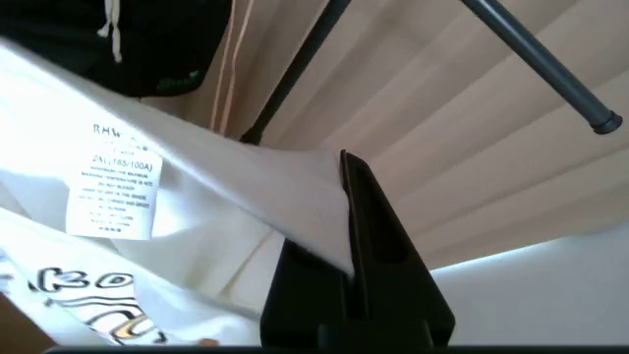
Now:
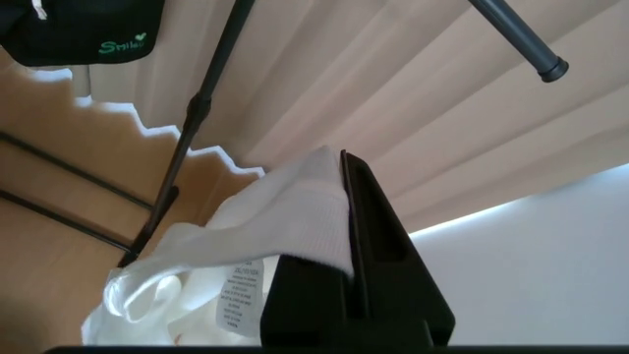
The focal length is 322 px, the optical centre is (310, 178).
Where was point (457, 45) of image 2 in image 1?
[495, 87]
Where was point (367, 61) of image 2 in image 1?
[403, 99]
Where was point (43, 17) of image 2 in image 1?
[119, 60]
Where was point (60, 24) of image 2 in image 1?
[130, 63]
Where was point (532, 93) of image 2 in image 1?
[571, 136]
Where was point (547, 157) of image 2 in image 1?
[588, 200]
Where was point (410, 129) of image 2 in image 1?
[443, 165]
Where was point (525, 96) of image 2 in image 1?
[564, 138]
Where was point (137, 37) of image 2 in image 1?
[190, 74]
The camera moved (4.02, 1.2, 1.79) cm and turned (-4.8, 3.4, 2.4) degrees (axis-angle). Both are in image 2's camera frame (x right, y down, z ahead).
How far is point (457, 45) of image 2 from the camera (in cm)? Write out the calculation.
In image 1: (495, 87)
Lens distortion: small
With the camera's turn undone = (495, 87) rotated by (4.8, -3.4, -2.4) degrees = (471, 53)
Disparity in x = 471 - 457 = 14 px
Pixels from centre = 471 - 310 = 161 px
Depth = (focal length × move right - pixels from centre × move ahead) / disparity = (322 × 4.02 - 161 × 1.79) / 14 = (1294.44 - 288.19) / 14 = 1006.25 / 14 = 71.9 cm
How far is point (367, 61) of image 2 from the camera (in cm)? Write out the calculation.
In image 1: (403, 99)
Lens distortion: small
With the camera's turn undone = (403, 99) rotated by (4.8, -3.4, -2.4) degrees = (381, 68)
Disparity in x = 381 - 367 = 14 px
Pixels from centre = 381 - 310 = 71 px
Depth = (focal length × move right - pixels from centre × move ahead) / disparity = (322 × 4.02 - 71 × 1.79) / 14 = (1294.44 - 127.09) / 14 = 1167.35 / 14 = 83.4 cm
